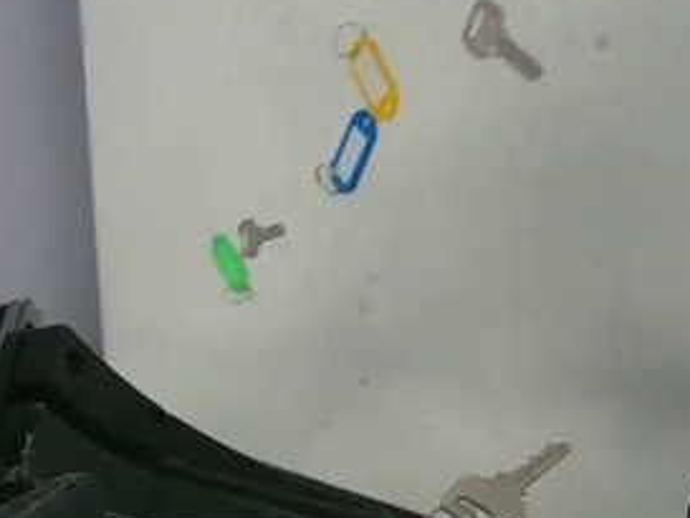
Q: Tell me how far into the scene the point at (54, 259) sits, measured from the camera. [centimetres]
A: 86.1 cm
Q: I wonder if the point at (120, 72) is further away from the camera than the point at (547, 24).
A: yep
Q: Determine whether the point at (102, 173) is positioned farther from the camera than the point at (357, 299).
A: yep
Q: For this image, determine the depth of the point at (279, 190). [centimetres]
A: 59.9 cm
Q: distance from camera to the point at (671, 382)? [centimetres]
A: 37.6 cm
